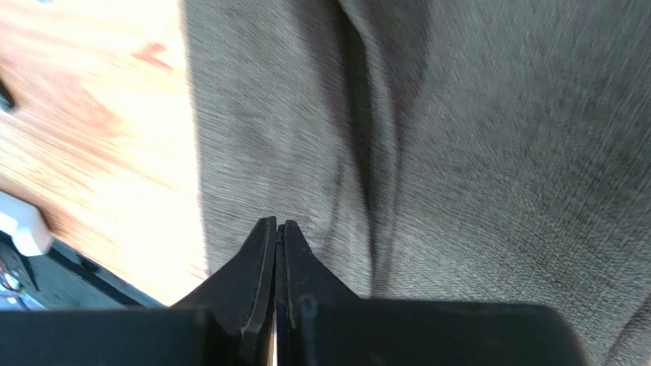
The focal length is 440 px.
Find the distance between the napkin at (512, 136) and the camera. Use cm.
12.6 cm
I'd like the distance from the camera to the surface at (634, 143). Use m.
0.114 m
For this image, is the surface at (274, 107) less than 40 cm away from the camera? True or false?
true
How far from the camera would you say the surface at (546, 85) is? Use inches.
4.6 in
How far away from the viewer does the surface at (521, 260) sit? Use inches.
5.6 in
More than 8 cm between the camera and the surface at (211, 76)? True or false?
true
